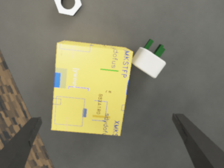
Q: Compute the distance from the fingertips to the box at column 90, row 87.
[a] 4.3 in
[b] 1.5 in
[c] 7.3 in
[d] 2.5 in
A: a
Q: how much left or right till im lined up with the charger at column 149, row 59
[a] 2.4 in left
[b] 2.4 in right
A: b
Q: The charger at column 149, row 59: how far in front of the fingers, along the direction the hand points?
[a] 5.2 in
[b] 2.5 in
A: a
